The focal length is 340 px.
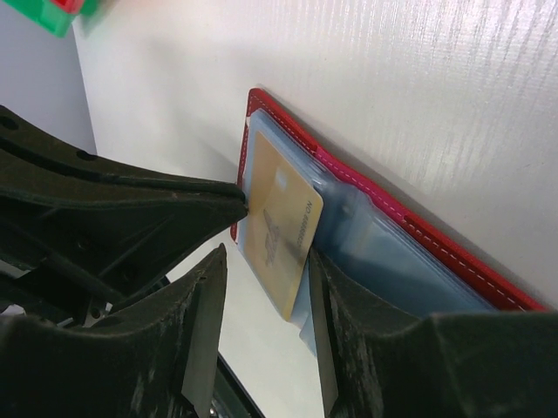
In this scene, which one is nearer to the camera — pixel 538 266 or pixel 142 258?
pixel 538 266

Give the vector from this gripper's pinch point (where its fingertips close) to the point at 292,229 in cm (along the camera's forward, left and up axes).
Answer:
(0.3, -1.1, 1.1)

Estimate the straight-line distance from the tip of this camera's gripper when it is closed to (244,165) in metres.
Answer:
0.06

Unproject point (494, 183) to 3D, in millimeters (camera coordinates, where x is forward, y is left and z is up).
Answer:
(93, -58, 8)

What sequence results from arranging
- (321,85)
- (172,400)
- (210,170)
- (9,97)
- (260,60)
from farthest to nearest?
1. (9,97)
2. (210,170)
3. (260,60)
4. (321,85)
5. (172,400)

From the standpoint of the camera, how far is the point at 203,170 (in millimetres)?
245

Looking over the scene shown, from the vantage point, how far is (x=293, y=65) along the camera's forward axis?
0.14 meters

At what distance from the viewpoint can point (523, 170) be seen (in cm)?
8.7

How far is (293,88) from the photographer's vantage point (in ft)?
0.49

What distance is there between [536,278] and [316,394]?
0.490ft

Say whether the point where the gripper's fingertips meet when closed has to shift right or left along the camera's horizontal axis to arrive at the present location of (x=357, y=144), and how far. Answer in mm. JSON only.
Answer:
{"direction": "right", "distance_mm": 35}

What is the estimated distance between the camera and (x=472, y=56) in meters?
0.09

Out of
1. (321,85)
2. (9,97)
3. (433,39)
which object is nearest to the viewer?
(433,39)

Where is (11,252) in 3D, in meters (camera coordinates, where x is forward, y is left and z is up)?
(0.136, 0.109, -0.017)

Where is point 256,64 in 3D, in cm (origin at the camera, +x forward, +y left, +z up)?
(16.5, 1.2, 7.1)

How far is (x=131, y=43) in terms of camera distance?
304mm

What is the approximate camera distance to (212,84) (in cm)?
20.5

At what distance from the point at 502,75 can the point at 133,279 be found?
7.13 inches

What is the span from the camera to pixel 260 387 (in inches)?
10.45

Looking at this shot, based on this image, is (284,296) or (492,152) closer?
(492,152)

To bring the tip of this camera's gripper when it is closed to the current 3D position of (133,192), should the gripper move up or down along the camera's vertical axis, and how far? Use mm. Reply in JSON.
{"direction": "up", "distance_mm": 29}

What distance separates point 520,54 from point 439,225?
0.168 feet

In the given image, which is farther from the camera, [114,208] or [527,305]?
[114,208]

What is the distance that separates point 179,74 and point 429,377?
0.814 ft

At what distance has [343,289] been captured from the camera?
9.6 centimetres

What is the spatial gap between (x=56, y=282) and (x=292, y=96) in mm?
144

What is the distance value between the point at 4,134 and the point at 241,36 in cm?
11.4
